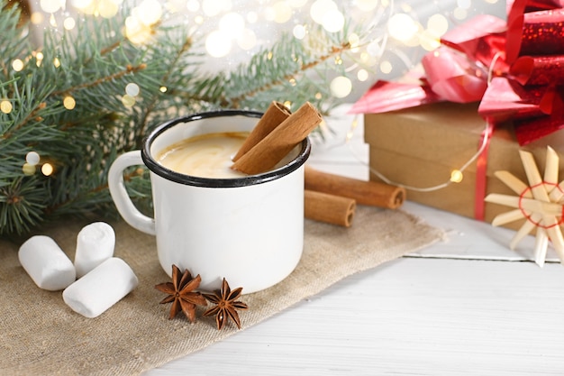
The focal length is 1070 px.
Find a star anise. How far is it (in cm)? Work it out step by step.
Position in the image: (182, 293)
Opposite edges: (173, 265), (192, 322)
Size in the image = √((192 - 173)² + (322 - 265)²) = 60 px
True size ≈ 2.8 cm
Distance = focal length · true size / size in the image = 1070 · 2.8 / 60 = 49.9 cm
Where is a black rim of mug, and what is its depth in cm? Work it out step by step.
Position in the image: (208, 180)
Opposite edges: (141, 150), (304, 162)
Size in the image = √((304 - 141)² + (162 - 150)²) = 163 px
True size ≈ 7.5 cm
Distance = focal length · true size / size in the image = 1070 · 7.5 / 163 = 49.2 cm
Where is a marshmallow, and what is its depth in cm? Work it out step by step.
Position in the image: (101, 288)
Opposite edges: (68, 306), (131, 270)
Size in the image = √((131 - 68)² + (306 - 270)²) = 73 px
True size ≈ 3.4 cm
Distance = focal length · true size / size in the image = 1070 · 3.4 / 73 = 49.8 cm
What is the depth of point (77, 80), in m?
0.56
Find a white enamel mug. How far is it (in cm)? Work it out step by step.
Position in the image: (218, 209)
Opposite edges: (121, 155), (301, 254)
Size in the image = √((301 - 121)² + (254 - 155)²) = 205 px
True size ≈ 9.7 cm
Distance = focal length · true size / size in the image = 1070 · 9.7 / 205 = 50.6 cm
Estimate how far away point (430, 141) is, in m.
0.59
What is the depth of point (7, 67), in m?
0.55
